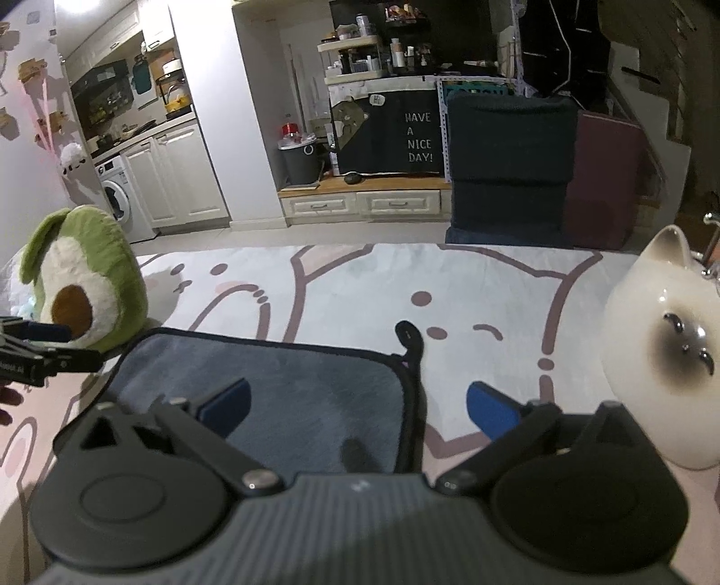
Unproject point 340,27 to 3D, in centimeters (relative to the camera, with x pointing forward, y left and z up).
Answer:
(136.6, 10.5, 152.4)

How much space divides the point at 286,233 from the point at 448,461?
2021mm

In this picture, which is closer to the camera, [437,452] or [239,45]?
[437,452]

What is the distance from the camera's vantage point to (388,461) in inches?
7.35

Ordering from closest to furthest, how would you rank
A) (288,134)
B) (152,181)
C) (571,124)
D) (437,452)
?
(437,452)
(571,124)
(288,134)
(152,181)

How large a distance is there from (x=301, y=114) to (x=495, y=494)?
7.871ft

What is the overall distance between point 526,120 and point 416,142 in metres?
1.055

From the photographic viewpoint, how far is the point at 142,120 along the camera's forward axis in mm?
2172

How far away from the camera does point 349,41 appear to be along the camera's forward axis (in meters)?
1.372

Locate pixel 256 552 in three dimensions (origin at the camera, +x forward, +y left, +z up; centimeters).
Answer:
(3.8, 1.5, -3.6)

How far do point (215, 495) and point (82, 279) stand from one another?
0.368 metres

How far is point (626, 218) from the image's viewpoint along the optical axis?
1322 mm

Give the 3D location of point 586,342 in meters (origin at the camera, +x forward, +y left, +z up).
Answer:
(0.238, -0.193, -0.031)

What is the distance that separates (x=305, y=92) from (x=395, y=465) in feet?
7.713

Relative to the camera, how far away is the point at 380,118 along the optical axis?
64.55 inches

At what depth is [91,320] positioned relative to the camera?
28.3 cm

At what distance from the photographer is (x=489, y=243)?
3.040 ft

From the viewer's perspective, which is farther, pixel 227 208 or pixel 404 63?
pixel 227 208

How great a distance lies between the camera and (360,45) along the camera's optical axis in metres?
1.391

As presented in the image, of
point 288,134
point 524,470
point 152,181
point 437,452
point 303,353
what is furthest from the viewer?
point 152,181

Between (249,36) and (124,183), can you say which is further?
(124,183)

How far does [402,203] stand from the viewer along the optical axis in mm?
1870

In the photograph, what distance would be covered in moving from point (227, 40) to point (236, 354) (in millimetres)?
1958
